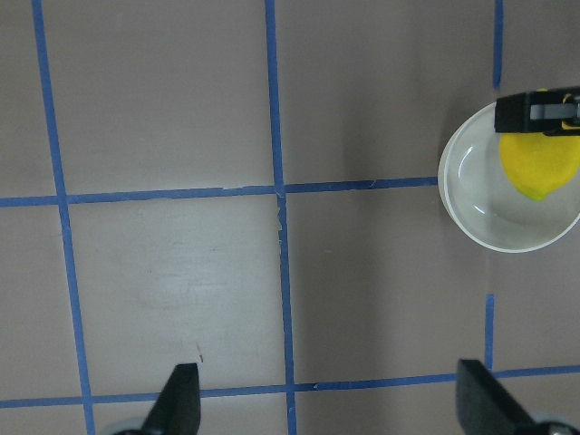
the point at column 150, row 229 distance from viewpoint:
18 inches
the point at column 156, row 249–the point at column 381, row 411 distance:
13 inches
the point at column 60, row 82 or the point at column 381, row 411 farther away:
the point at column 381, row 411
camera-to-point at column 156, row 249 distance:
19 inches
